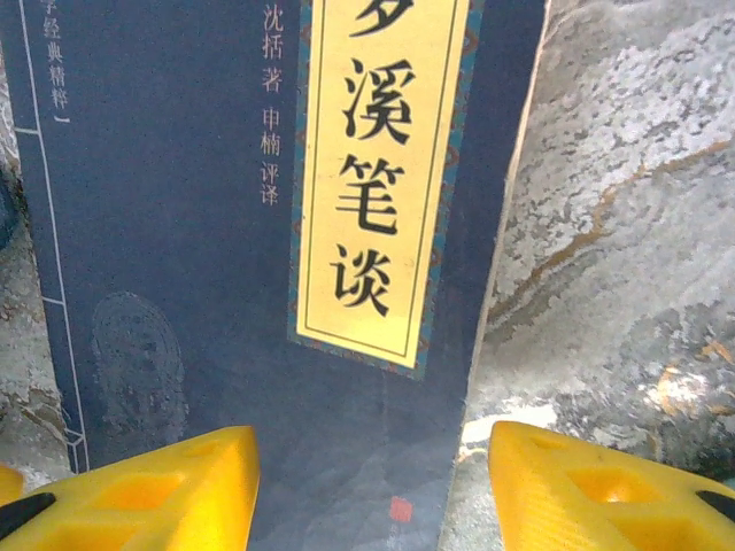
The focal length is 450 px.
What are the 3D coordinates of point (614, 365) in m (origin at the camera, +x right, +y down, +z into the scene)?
(0.056, 0.020, 0.101)

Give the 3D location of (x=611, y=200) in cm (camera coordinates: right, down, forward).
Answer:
(5.0, -1.5, 9.1)

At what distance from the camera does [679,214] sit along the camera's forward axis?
8.8 centimetres

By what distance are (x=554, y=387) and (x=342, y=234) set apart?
6.2 cm

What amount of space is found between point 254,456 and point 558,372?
7.1 cm

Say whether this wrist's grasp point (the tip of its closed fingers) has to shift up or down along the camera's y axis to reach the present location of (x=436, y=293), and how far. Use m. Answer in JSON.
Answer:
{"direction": "up", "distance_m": 0.032}

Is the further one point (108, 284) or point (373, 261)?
point (108, 284)

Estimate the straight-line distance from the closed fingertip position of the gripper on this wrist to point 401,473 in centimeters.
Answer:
2.5

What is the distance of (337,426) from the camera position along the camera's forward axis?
0.372 ft

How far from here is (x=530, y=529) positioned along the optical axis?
0.238ft

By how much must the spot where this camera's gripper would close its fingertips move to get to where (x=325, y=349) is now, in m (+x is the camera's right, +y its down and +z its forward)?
(-0.011, -0.018, 0.013)

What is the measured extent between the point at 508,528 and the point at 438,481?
0.093ft

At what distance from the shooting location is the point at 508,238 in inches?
3.91

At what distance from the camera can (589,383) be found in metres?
0.10

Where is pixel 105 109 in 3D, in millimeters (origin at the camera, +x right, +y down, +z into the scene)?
(-64, -41, 108)

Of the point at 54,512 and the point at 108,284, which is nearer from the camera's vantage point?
the point at 54,512

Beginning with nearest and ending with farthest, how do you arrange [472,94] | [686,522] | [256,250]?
[686,522], [472,94], [256,250]

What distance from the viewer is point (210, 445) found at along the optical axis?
8.0 cm

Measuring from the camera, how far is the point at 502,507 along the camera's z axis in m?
0.09

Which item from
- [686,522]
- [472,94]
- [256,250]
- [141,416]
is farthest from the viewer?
[141,416]

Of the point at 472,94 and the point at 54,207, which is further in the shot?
the point at 54,207

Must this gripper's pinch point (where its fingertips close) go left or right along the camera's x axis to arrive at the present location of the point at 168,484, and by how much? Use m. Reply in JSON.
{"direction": "left", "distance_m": 0.033}

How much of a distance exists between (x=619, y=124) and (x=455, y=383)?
0.06m

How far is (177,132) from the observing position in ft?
0.34

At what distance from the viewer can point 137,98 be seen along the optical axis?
0.10 meters

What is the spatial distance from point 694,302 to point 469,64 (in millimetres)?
67

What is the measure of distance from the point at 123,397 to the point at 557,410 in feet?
0.41
